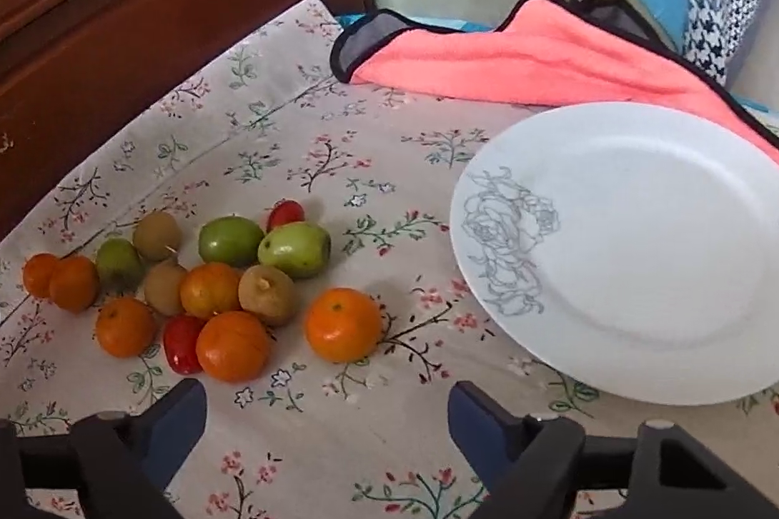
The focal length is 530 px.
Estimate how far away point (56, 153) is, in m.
0.366
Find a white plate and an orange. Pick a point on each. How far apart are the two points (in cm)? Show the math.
White plate: at (639, 246), depth ~ 22.9 cm
Orange: at (341, 320), depth ~ 22.3 cm
Gap in the image plane ~ 15.1 cm
Depth gap = 22.9 - 22.3 = 0.6 cm
Distance = sqrt(gap in the image plane**2 + depth gap**2) = sqrt(15.1**2 + 0.6**2) = 15.1 cm
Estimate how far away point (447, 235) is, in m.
0.271
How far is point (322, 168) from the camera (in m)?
0.332
